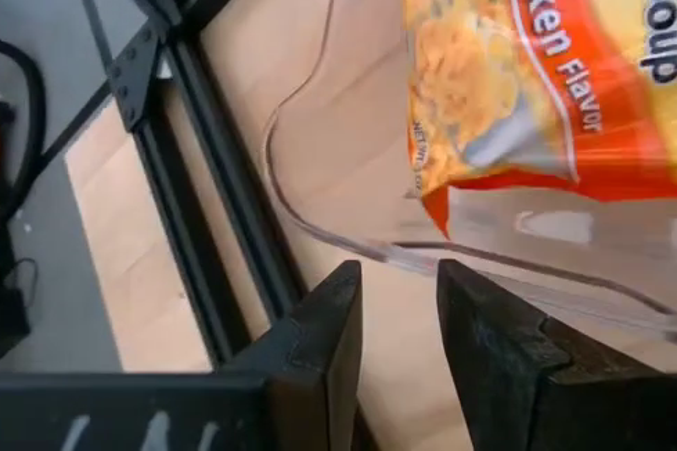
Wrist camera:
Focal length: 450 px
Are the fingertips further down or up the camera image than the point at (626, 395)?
up
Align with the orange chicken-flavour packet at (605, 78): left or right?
right
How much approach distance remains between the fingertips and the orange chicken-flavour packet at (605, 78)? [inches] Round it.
roughly 1 in
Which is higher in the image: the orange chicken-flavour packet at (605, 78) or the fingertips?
the orange chicken-flavour packet at (605, 78)
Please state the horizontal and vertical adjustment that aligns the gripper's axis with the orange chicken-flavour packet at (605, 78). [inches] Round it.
2 in right / 2 in up
